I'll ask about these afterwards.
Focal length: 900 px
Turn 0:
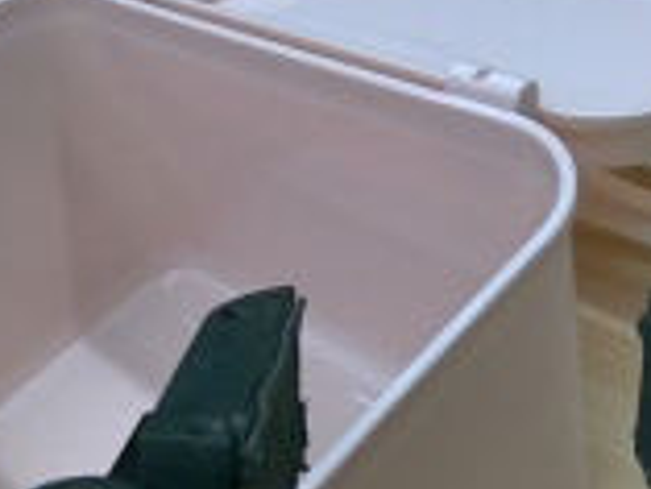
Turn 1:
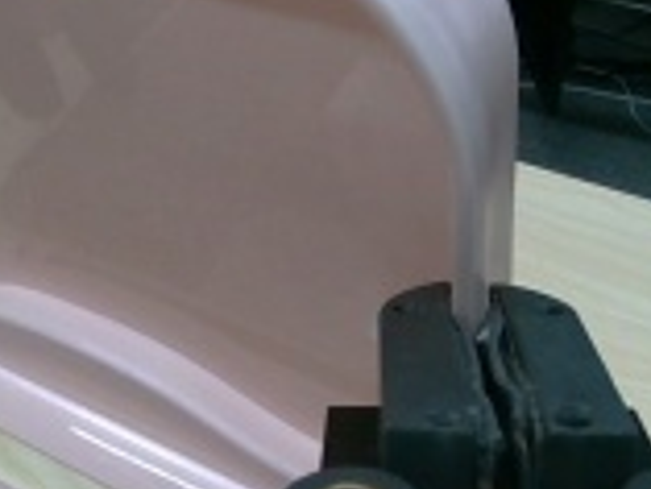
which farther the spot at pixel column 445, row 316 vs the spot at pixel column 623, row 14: The spot at pixel column 623, row 14
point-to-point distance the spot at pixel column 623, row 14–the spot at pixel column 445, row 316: 2252 mm
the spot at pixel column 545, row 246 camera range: 519 mm
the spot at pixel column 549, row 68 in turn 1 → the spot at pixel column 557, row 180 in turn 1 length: 1443 mm
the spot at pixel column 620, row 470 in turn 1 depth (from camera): 74 mm
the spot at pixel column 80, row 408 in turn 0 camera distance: 336 mm
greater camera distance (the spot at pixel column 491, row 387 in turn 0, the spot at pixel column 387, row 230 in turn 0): The spot at pixel column 387, row 230 in turn 0
